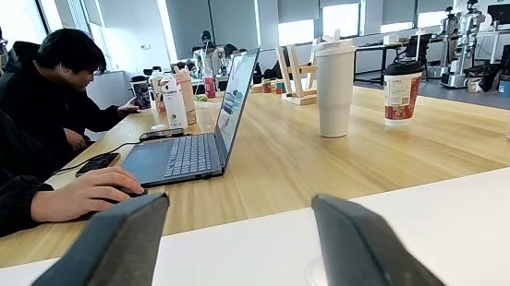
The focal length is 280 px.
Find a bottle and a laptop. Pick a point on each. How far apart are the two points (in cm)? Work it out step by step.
Bottle: at (170, 88), depth ≈ 87.0 cm
Laptop: at (192, 157), depth ≈ 61.3 cm
Gap in the image plane ≈ 25.2 cm
Depth gap = 87.0 - 61.3 = 25.7 cm
Straight-line distance = sqrt(gap in the image plane^2 + depth gap^2) = sqrt(25.2^2 + 25.7^2) = 36.0 cm
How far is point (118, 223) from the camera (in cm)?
6.9
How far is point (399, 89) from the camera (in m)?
0.606
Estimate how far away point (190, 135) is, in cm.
82.4
